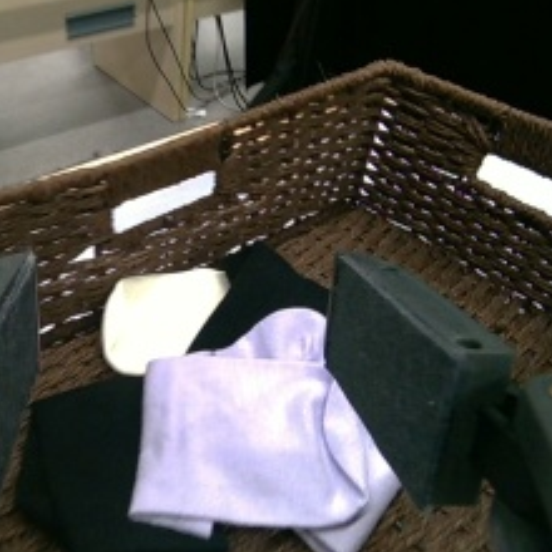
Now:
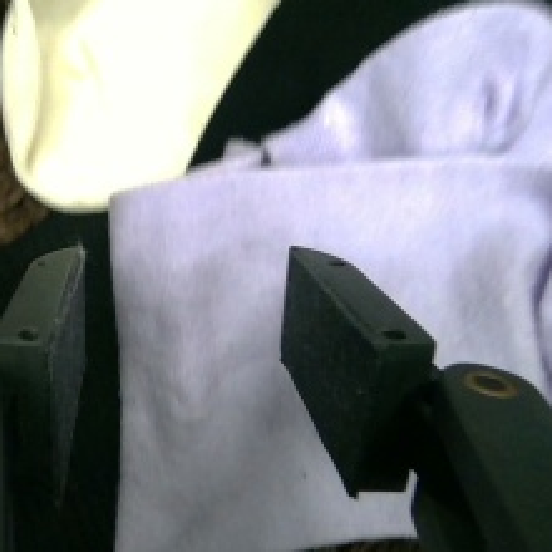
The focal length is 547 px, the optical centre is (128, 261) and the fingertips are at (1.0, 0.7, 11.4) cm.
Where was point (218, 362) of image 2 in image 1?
[185, 428]
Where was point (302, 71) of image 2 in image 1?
[231, 327]
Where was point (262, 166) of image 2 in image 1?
[211, 356]
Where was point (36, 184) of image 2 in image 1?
[114, 362]
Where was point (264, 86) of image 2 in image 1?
[216, 331]
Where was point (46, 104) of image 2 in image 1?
[122, 330]
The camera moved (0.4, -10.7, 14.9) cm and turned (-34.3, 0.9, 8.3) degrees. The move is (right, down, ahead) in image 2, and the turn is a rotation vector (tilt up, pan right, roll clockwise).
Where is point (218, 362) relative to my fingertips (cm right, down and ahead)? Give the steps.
Match in image 1: (185, 428)
Lens distortion: small
Without the rotation = (185, 428) rotated by (34.3, -0.9, -8.3) degrees = (176, 82)
Parallax in y = 82 - 362 = -280 px
Pixels from centre = 82 - 261 = -179 px
Depth = (focal length × move down - pixels from centre × move ahead) / parallax = (547 × (-10.7) - (-179) × 14.9) / (-280) = (-5852.9 - (-2667.1)) / (-280) = -3185.8 / (-280) = 11.4 cm
Right of the camera = (x - centre x) × depth / focal length = (218 - 128) × 11.4 / 547 = 1.9 cm
Down from the camera = (y - centre y) × depth / focal length = (362 - 261) × 11.4 / 547 = 2.1 cm
From the fingertips = (right, down, depth) - fingertips = (1.9, 2.1, 11.4) - (1.0, 0.7, 11.4) = (0.9, 1.4, 0.0) cm
If I closed now, would that point be between the fingertips? maybe
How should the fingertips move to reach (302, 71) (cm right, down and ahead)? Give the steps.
Match in image 1: (231, 327)
Lens distortion: small
Without the rotation = (231, 327) rotated by (34.3, -0.9, -8.3) degrees = (218, -39)
Parallax in y = -39 - 71 = -110 px
Pixels from centre = -39 - 261 = -300 px
Depth = (focal length × move down - pixels from centre × move ahead) / parallax = (547 × (-10.7) - (-300) × 14.9) / (-110) = (-5852.9 - (-4470)) / (-110) = -1382.9 / (-110) = 12.6 cm
Right of the camera = (x - centre x) × depth / focal length = (302 - 128) × 12.6 / 547 = 4.0 cm
Down from the camera = (y - centre y) × depth / focal length = (71 - 261) × 12.6 / 547 = -4.4 cm
From the fingertips = (right, down, depth) - fingertips = (4.0, -4.4, 12.6) - (1.0, 0.7, 11.4) = (3.0, -5.1, 1.2) cm
If I closed now, would that point be between the fingertips? no
